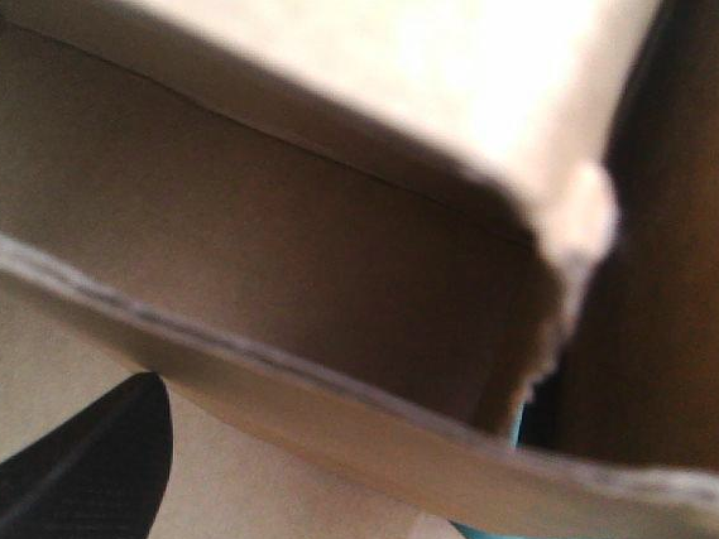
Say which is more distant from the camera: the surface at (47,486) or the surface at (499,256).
the surface at (499,256)
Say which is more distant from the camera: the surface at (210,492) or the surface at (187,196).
the surface at (187,196)
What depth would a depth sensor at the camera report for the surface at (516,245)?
around 24.0 cm
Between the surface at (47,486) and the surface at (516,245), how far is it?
around 19.1 cm
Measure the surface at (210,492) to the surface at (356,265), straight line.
around 9.7 cm
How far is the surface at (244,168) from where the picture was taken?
around 26.1 cm
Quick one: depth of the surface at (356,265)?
around 24.4 cm
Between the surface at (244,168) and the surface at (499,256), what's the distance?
around 11.1 cm
